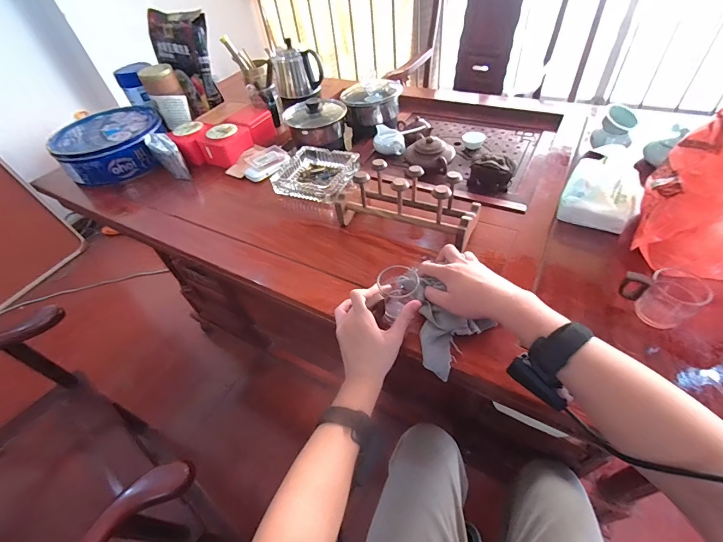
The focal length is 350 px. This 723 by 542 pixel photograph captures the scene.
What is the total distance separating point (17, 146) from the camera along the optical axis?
1.428 metres

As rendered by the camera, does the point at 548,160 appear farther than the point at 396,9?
No

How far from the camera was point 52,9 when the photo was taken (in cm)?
133.4

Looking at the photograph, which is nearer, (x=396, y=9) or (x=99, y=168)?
(x=99, y=168)

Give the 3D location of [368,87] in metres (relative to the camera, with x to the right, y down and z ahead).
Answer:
(0.019, -0.480, 0.901)

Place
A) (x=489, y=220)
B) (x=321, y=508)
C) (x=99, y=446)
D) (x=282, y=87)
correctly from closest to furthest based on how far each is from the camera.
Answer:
(x=321, y=508) < (x=489, y=220) < (x=99, y=446) < (x=282, y=87)

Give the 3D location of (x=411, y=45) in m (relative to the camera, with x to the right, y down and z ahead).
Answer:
(0.279, -1.265, 1.935)

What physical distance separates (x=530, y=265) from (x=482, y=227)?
0.374 feet

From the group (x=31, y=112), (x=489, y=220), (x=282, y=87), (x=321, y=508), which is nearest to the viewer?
(x=321, y=508)

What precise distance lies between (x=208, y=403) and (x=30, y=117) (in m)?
1.386

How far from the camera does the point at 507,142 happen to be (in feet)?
2.833

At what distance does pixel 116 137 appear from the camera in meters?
0.820

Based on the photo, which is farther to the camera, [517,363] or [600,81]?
[600,81]

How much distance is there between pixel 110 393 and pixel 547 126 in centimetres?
165.5

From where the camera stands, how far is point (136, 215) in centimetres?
72.2

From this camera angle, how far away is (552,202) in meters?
0.642

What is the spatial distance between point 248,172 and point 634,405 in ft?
2.516

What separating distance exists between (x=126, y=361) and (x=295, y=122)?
3.768 feet

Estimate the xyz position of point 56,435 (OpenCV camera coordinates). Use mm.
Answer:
(-694, 374, 796)

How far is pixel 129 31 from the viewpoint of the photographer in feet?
5.499

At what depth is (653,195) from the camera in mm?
516

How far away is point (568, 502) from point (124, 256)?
77.80 inches

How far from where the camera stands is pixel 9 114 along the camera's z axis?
4.539ft
